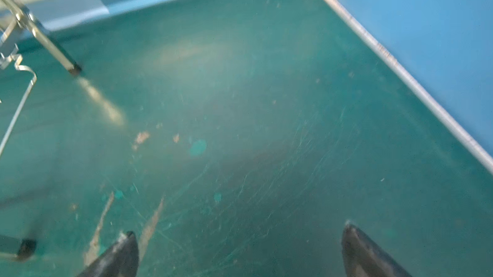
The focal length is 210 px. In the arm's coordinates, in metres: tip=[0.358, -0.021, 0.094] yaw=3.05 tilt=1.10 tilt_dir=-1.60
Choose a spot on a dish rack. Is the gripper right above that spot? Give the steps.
Dish rack: pixel (22, 18)
Where the gripper would land: (246, 263)
Gap right in the picture ≈ -0.246 m
Gap up in the picture ≈ 0.216 m
Picture right, in the arm's axes = (cos(yaw), sin(yaw)) = (cos(3.05), sin(3.05)) = (-0.996, 0.091)
Picture up, in the arm's axes = (-sin(yaw), cos(yaw)) = (-0.091, -0.996)
Move = gap right · picture right + gap up · picture up = -0.246 · (-0.996, 0.091) + 0.216 · (-0.091, -0.996) = (0.225, -0.238) m
Target = tip + move = (0.358, -0.021) + (0.225, -0.238) = (0.583, -0.259) m
Length of the move = √(0.225² + (-0.238)²) = 0.328 m
Lined up (within 0.02 m)? 0.328 ≥ 0.02, so no
